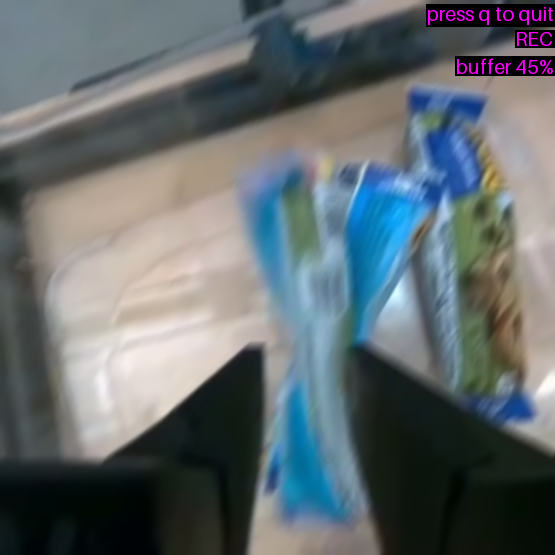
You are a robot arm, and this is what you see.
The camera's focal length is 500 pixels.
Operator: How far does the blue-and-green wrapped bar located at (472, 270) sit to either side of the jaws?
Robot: Roughly 6.7 cm right for the blue-and-green wrapped bar located at (472, 270).
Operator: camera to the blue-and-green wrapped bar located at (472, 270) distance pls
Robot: 18.3 cm from the camera.
